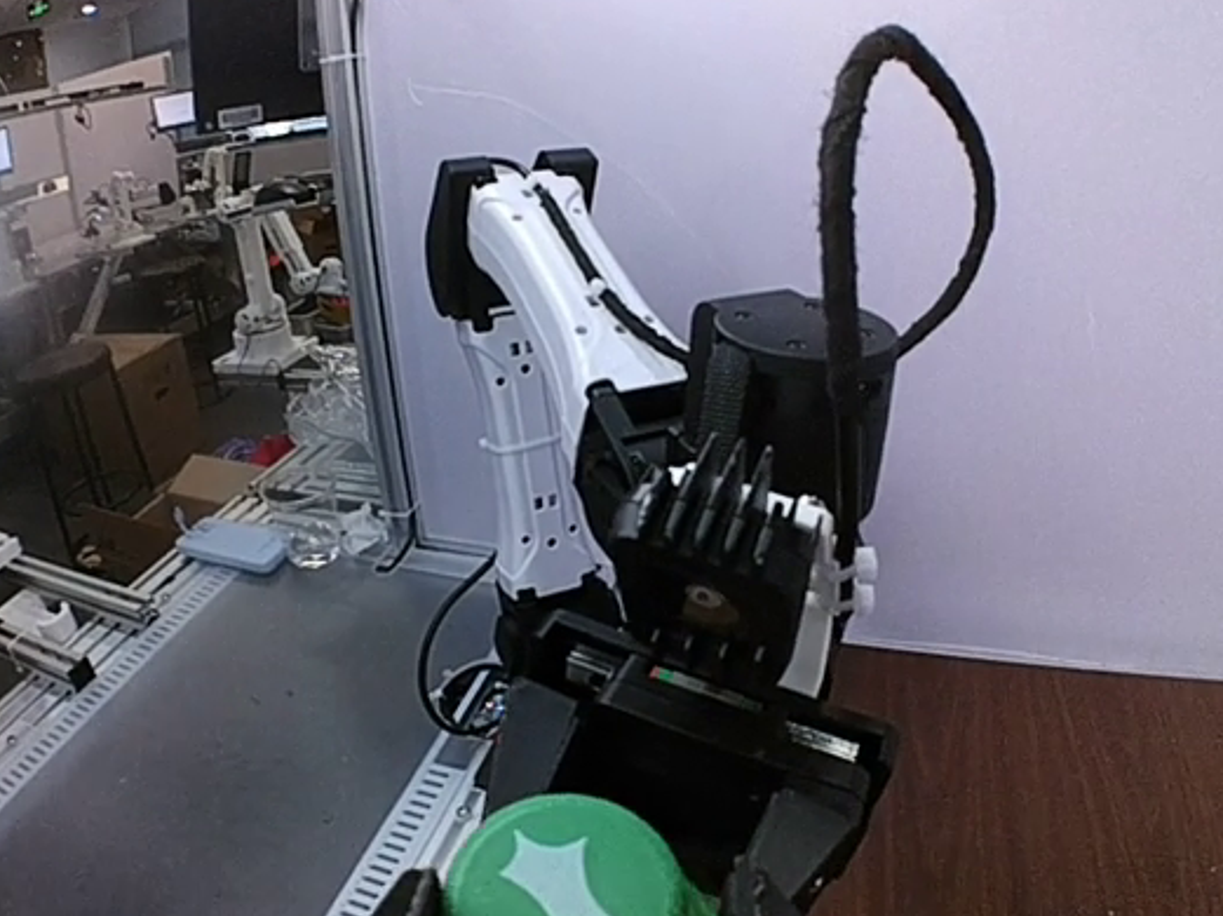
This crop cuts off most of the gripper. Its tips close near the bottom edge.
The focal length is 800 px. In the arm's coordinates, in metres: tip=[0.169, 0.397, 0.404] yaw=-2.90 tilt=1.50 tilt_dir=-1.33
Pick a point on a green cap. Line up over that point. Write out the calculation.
Green cap: at (564, 896)
Going straight down, the gripper lands at: (585, 912)
Error right in the picture: about -0.003 m
Error up in the picture: about -0.002 m
Picture right, in the arm's axes = (cos(yaw), sin(yaw)) = (cos(-2.90), sin(-2.90)) = (-0.971, -0.239)
Picture up, in the arm's axes = (-sin(yaw), cos(yaw)) = (0.239, -0.971)
Move = error right * picture right + error up * picture up = -0.003 * (-0.971, -0.239) + (-0.002) * (0.239, -0.971) = (0.002, 0.003) m
New position = tip + move = (0.169, 0.397) + (0.002, 0.003) = (0.171, 0.400) m
Length of the move = sqrt(0.002^2 + 0.003^2) = 0.004 m
Lined up before moving (within 0.02 m)? 0.004 < 0.02, so yes
